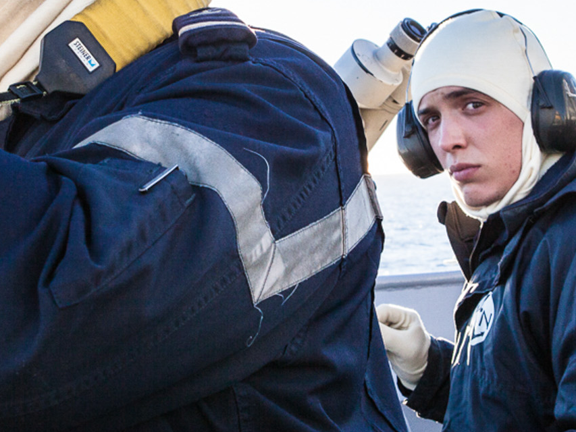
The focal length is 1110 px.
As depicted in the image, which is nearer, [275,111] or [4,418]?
[4,418]

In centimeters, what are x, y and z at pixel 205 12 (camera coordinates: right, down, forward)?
(-8, -20, 106)

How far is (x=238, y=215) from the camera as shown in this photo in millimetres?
839

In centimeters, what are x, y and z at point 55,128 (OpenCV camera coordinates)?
(-22, -8, 105)

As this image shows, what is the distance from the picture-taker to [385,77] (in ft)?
7.68

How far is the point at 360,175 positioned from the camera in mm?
1051

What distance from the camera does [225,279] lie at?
0.82m

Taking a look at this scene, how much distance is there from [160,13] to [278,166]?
284 mm

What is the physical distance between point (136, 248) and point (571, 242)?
1.25m

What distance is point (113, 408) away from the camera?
0.81 meters

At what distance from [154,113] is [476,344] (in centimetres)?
124

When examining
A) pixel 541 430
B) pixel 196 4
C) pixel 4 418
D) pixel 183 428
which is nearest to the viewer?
pixel 4 418

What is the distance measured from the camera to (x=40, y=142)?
1.06m

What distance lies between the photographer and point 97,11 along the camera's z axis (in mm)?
1060

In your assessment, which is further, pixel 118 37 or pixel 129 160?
pixel 118 37

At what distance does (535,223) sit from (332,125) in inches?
43.2

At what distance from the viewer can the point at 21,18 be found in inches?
45.7

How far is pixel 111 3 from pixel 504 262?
1160mm

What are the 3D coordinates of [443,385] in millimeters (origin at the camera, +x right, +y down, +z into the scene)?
(334, 363, 2429)

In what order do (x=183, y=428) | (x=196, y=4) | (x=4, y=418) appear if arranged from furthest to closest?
(x=196, y=4)
(x=183, y=428)
(x=4, y=418)

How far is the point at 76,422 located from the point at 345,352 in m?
0.31

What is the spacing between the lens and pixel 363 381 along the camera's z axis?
1119mm

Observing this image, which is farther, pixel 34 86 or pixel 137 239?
pixel 34 86
